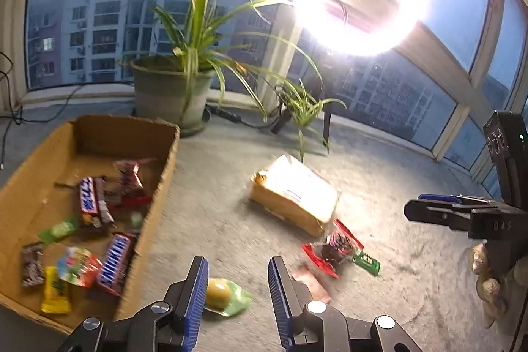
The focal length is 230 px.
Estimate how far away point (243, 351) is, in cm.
17.4
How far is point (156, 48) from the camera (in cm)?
43.1
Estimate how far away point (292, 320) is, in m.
0.072
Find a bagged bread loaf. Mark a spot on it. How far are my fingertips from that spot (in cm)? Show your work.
Where the fingertips would meet: pixel (238, 263), depth ≈ 13.1 cm
Bagged bread loaf: pixel (293, 194), depth ≈ 28.9 cm
Forward = object depth - fingertip depth = 28.9 - 13.1 = 15.8 cm
Right of the fingertips ≈ 7.0 cm
Down from the fingertips ≈ -4.6 cm
Total distance = √(forward² + right² + down²) = √(15.8² + 7.0² + (-4.6)²) = 17.9 cm
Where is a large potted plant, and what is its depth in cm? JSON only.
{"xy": [170, 95], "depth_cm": 31.9}
